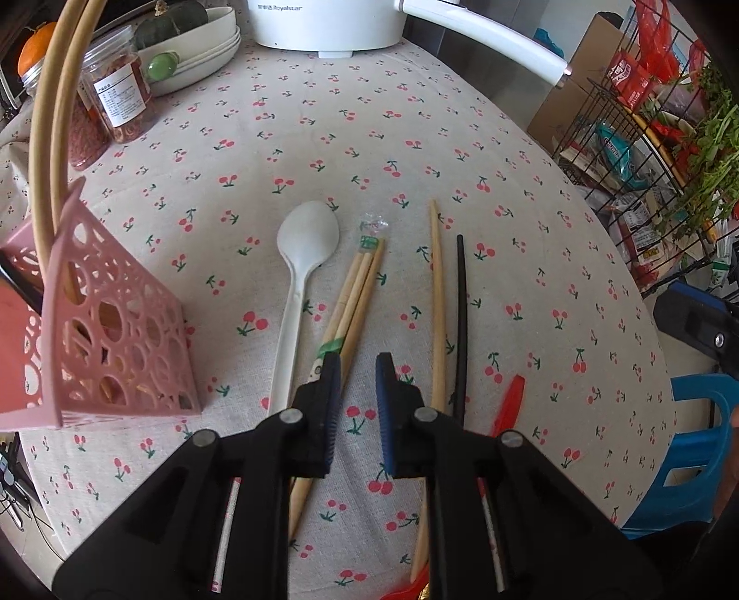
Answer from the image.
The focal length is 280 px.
the point at [447, 328] or the point at [316, 71] farther away: The point at [316, 71]
the point at [434, 441] z-depth: 2.6 in
the point at [210, 339] depth value: 5.3 in
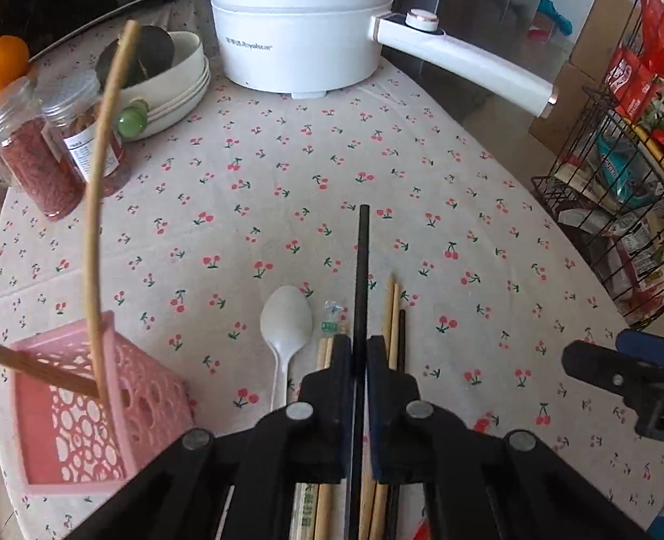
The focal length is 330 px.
the point at [102, 325] or the point at [513, 258] farther away: The point at [513, 258]
the point at [341, 519] z-depth: 6.4 in
the point at [520, 0] depth value: 22.2 in
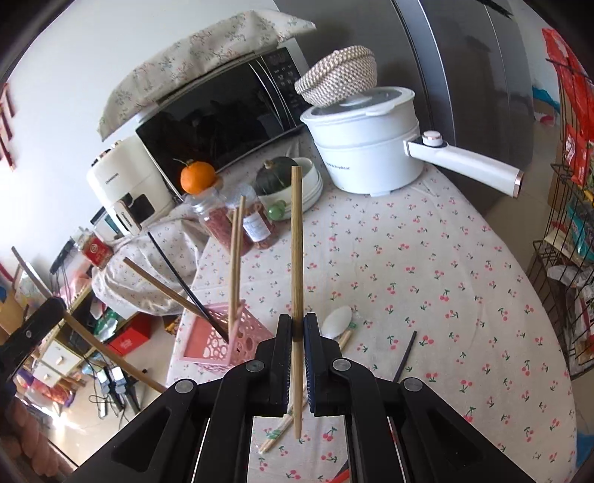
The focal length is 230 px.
the point at [262, 129] or the point at [356, 103] farther away: The point at [262, 129]
the point at [324, 292] z-depth: 12.9 in
the point at [297, 213] depth value: 5.5 in
